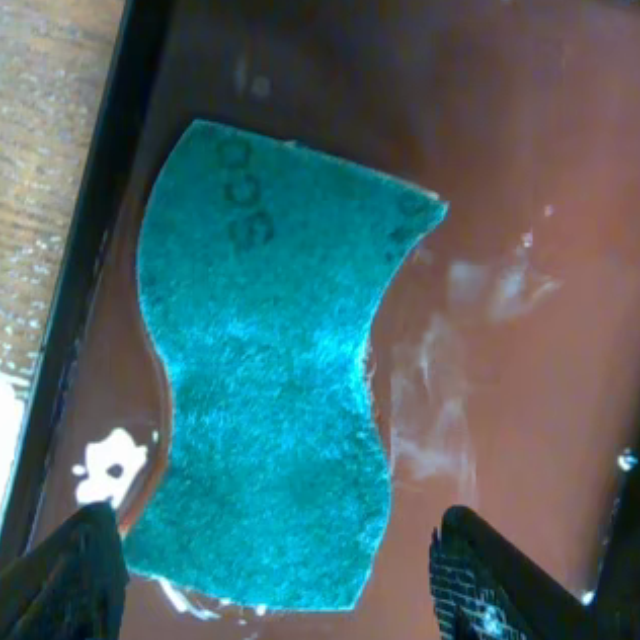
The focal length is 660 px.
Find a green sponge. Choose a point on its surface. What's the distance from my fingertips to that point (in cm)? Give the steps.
Where the fingertips would meet: at (272, 539), depth ≈ 9.5 cm
Green sponge: at (280, 235), depth ≈ 15.7 cm
Ahead = object depth - fingertip depth = 15.7 - 9.5 = 6.2 cm
Right of the fingertips ≈ 0.1 cm
Down from the fingertips ≈ -5.1 cm
Straight-line distance = √(ahead² + right² + down²) = √(6.2² + 0.1² + (-5.1)²) = 8.0 cm
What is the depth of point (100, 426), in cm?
18.7
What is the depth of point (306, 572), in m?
0.176
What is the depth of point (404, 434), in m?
0.207
